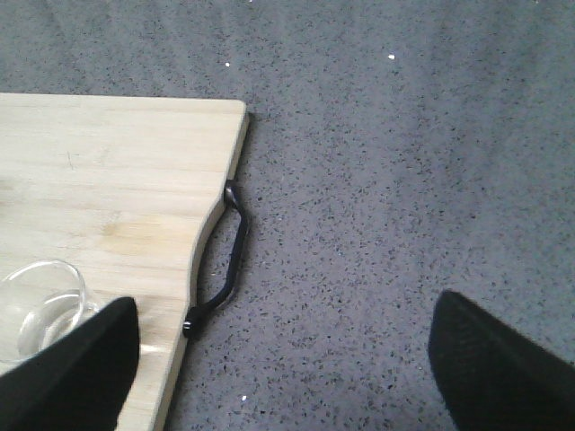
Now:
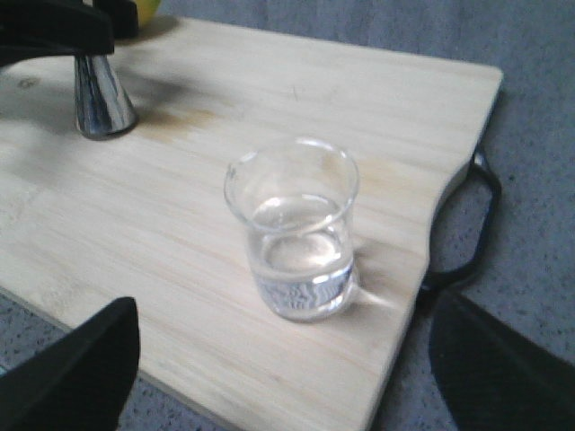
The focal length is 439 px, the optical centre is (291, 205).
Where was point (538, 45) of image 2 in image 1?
[281, 59]
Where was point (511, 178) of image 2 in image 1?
[260, 199]
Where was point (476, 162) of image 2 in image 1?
[228, 196]
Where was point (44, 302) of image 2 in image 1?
out of view
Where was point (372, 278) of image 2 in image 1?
[146, 331]
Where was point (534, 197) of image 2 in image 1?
[275, 212]
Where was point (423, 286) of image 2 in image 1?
[186, 323]
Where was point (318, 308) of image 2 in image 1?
hidden
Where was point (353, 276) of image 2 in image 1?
hidden
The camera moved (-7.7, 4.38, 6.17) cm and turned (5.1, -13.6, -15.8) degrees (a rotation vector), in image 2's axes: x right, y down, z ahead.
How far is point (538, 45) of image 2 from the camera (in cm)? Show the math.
In image 1: (281, 59)
Lens distortion: small
Without the rotation = (281, 59) rotated by (-5.1, 13.6, 15.8) degrees = (420, 114)
Parallax in x = 420 - 538 = -118 px
Pixels from centre = 420 - 291 = 129 px
Depth = (focal length * move right - pixels from centre * move ahead) / parallax = (439 * (-7.7) - 129 * 6.17) / (-118) = (-3380.3 - 795.93) / (-118) = -4176.23 / (-118) = 35.4 cm
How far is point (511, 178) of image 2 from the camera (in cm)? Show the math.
In image 1: (260, 199)
Lens distortion: small
Without the rotation = (260, 199) rotated by (-5.1, 13.6, 15.8) degrees = (361, 244)
Parallax in x = 361 - 511 = -150 px
Pixels from centre = 361 - 291 = 70 px
Depth = (focal length * move right - pixels from centre * move ahead) / parallax = (439 * (-7.7) - 70 * 6.17) / (-150) = (-3380.3 - 431.9) / (-150) = -3812.2 / (-150) = 25.4 cm
